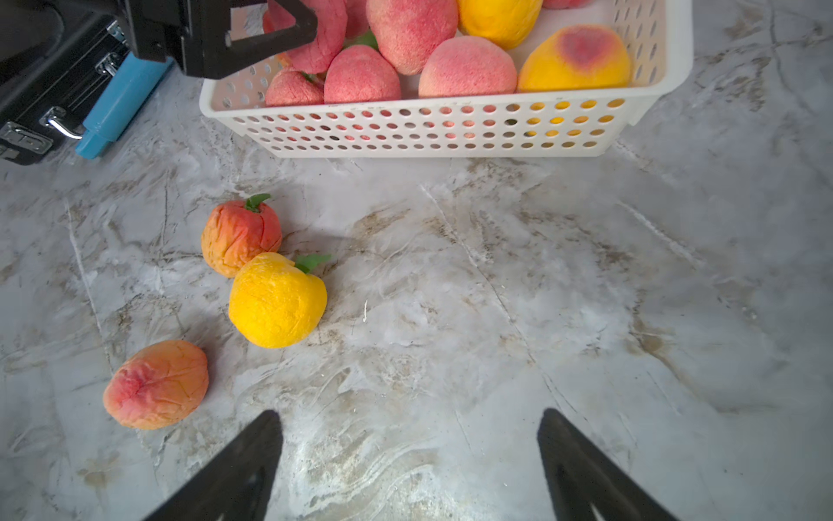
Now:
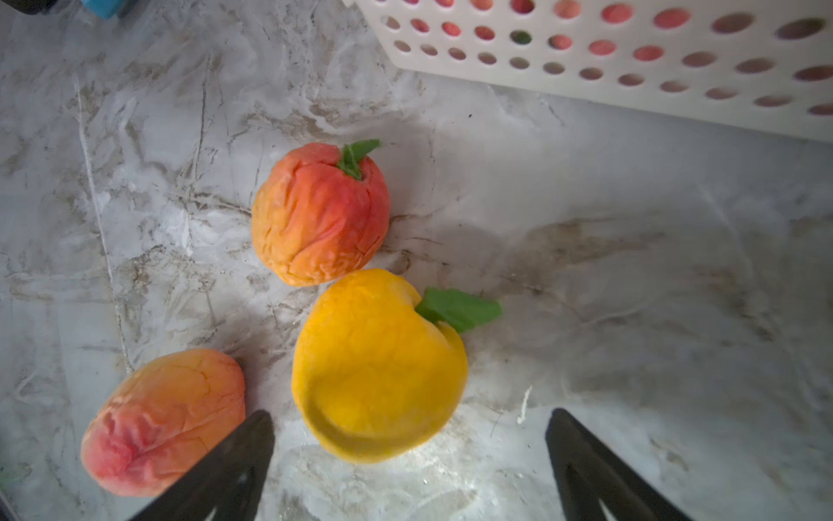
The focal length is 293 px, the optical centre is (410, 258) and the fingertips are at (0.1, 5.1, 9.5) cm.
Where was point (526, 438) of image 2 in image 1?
[368, 328]
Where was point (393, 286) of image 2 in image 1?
[279, 258]
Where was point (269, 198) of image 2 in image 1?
[209, 226]
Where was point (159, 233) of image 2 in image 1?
[138, 286]
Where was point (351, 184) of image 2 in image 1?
[250, 213]
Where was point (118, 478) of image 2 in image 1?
[131, 399]
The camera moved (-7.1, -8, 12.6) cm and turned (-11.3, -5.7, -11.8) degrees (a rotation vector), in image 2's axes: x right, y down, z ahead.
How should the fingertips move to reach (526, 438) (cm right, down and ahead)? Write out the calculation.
In image 1: (368, 328)
Lens distortion: small
Without the rotation = (368, 328) rotated by (11.3, 5.7, 11.8) degrees = (391, 262)
Parallax in y = 262 - 438 = -176 px
Pixels from centre = 262 - 258 = 4 px
Depth = (focal length × move down - pixels from centre × move ahead) / parallax = (293 × (-8) - 4 × 12.6) / (-176) = (-2344 - 50.4) / (-176) = -2394.4 / (-176) = 13.6 cm
Right of the camera ≈ 5.4 cm
Down from the camera ≈ 7.8 cm
From the fingertips = (right, down, depth) - fingertips = (5.4, 7.8, 13.6) - (0.1, 5.1, 9.5) = (5.3, 2.7, 4.1) cm
Would closing now pinch that exact spot? no
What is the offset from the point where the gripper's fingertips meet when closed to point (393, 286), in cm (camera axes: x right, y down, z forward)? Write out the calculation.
In image 1: (279, 258)
Lens distortion: small
Without the rotation = (279, 258) rotated by (11.3, 5.7, 11.8) degrees = (318, 177)
Parallax in y = 177 - 286 = -109 px
Pixels from centre = 177 - 258 = -81 px
Depth = (focal length × move down - pixels from centre × move ahead) / parallax = (293 × (-8) - (-81) × 12.6) / (-109) = (-2344 - (-1020.6)) / (-109) = -1323.4 / (-109) = 12.1 cm
Right of the camera = (x - centre x) × depth / focal length = (393 - 410) × 12.1 / 293 = -0.7 cm
Down from the camera = (y - centre y) × depth / focal length = (286 - 258) × 12.1 / 293 = 1.2 cm
From the fingertips = (right, down, depth) - fingertips = (-0.7, 1.2, 12.1) - (0.1, 5.1, 9.5) = (-0.8, -3.9, 2.6) cm
Would closing now pinch that exact spot? no
